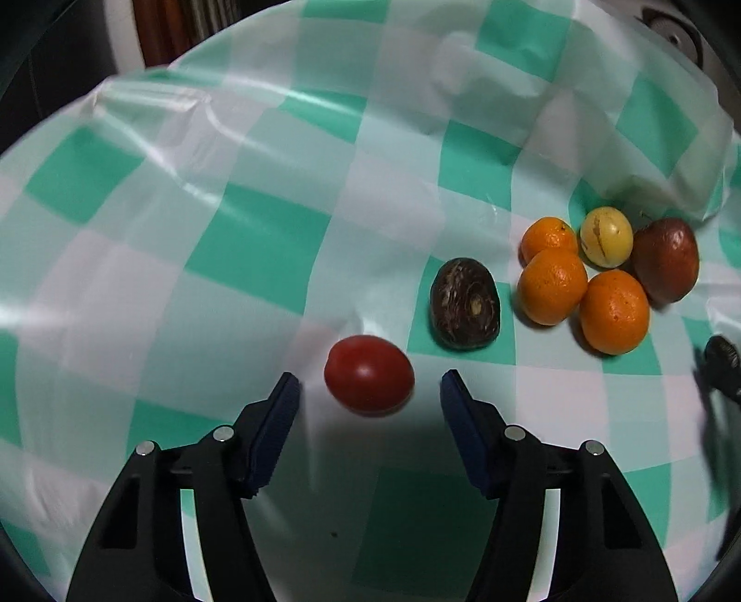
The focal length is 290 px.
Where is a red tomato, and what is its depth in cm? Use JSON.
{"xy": [368, 373], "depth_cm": 10.6}
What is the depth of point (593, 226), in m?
0.147
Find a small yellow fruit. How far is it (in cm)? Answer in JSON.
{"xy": [606, 236], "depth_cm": 13.9}
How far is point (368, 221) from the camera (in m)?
0.139
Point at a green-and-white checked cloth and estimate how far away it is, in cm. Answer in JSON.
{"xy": [259, 241], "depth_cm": 11.2}
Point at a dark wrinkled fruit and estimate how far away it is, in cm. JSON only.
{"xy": [465, 303], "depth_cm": 12.2}
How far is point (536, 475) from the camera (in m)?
0.054
